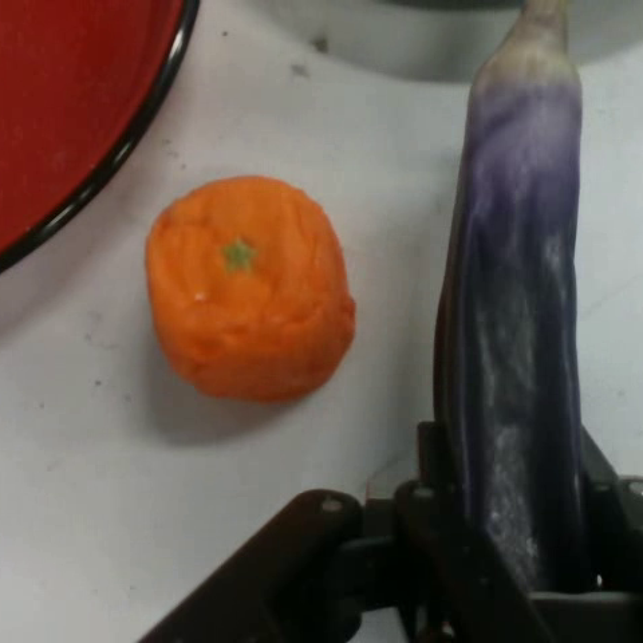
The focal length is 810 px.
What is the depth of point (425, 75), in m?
0.268
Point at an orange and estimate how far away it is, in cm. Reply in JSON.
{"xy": [247, 287], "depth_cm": 20.4}
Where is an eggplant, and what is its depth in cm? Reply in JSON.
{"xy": [517, 348], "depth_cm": 16.4}
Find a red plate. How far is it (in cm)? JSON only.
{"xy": [31, 122], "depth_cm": 28.1}
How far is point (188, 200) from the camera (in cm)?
21.5
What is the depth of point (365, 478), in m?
0.242
